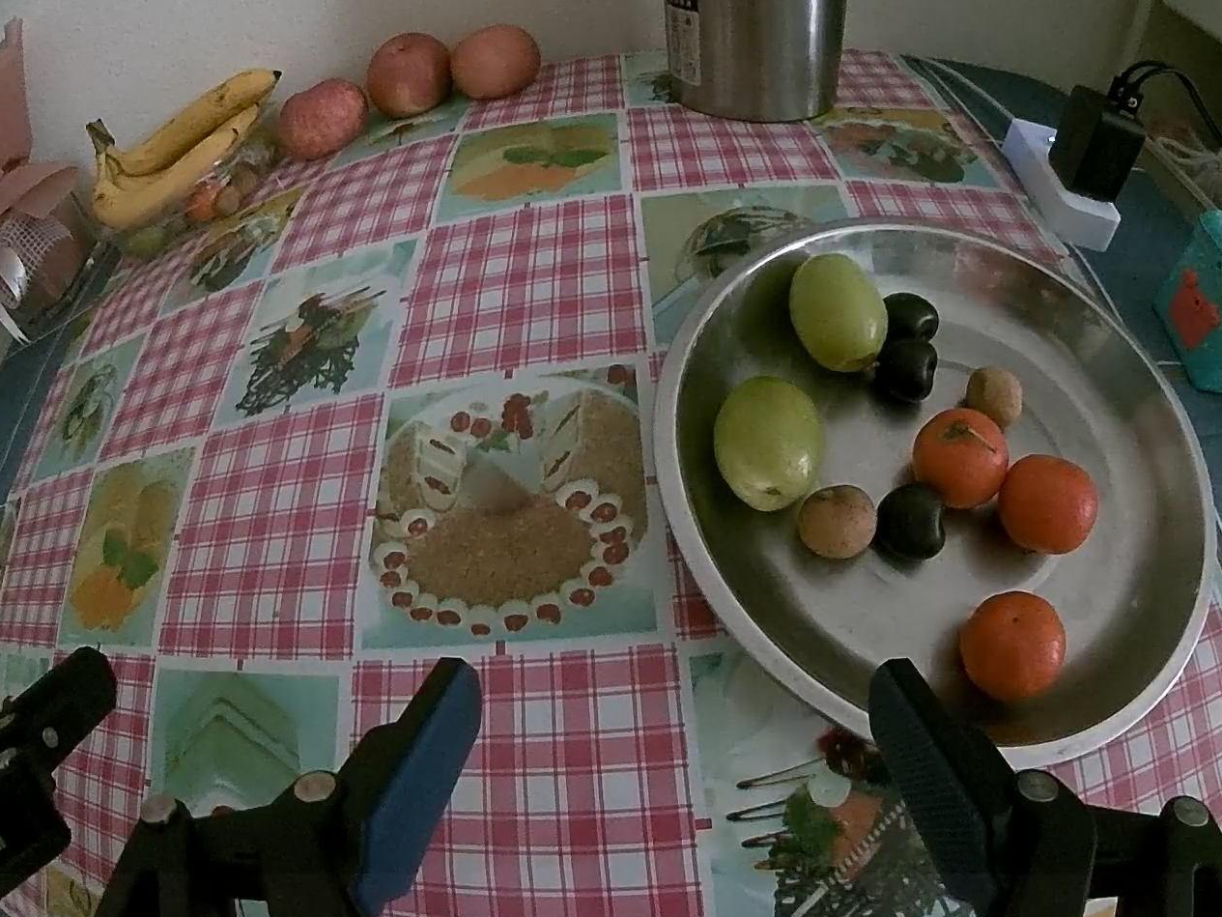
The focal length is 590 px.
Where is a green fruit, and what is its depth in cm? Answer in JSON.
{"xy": [767, 443], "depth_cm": 18.9}
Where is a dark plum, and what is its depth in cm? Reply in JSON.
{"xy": [911, 519], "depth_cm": 18.7}
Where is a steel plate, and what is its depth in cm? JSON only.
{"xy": [1147, 424], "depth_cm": 20.0}
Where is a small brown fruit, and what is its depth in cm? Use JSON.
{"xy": [835, 522], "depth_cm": 18.8}
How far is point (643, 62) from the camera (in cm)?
39.8
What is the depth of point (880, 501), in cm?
21.4
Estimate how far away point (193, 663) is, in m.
0.194
